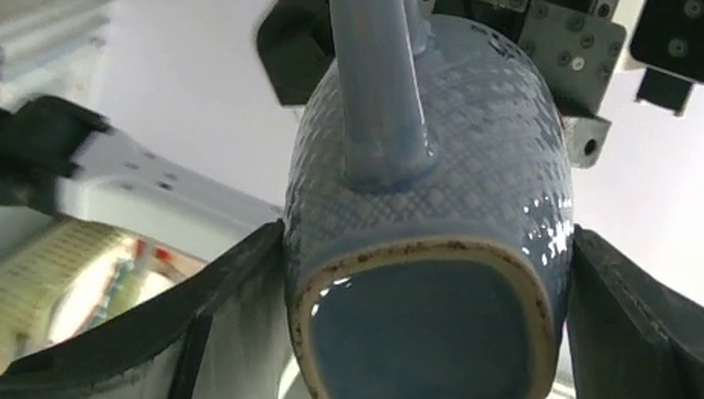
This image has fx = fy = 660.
the point at (x=205, y=170) depth value ... 36.0 in.
the point at (x=326, y=167) observed depth ... 5.0 in.
deeper of the point at (x=594, y=289) and the point at (x=11, y=248) ... The point at (x=11, y=248).
the point at (x=274, y=275) / the point at (x=165, y=216) distance ... 17.0 in.
the point at (x=274, y=275) distance from lens ... 4.8 in.
closer to viewer the point at (x=165, y=216) vs the point at (x=345, y=312) ... The point at (x=345, y=312).
the point at (x=594, y=289) → the point at (x=11, y=248) length ... 34.9 in.
